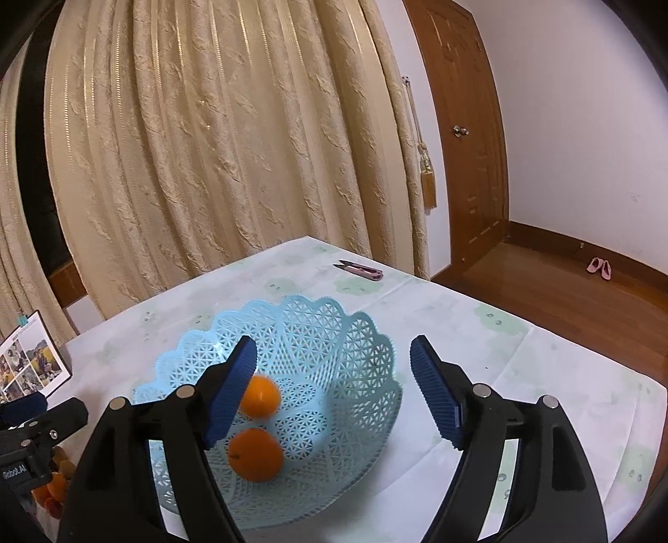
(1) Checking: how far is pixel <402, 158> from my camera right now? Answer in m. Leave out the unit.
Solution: 0.843
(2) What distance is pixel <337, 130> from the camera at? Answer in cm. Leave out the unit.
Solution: 71.8
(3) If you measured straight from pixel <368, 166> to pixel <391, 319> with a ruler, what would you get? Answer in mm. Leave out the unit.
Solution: 698
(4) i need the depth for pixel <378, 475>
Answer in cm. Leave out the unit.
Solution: 12.8
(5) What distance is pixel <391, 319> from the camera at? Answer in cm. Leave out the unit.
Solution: 27.4
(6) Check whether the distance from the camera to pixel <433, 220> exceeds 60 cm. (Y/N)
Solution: Y
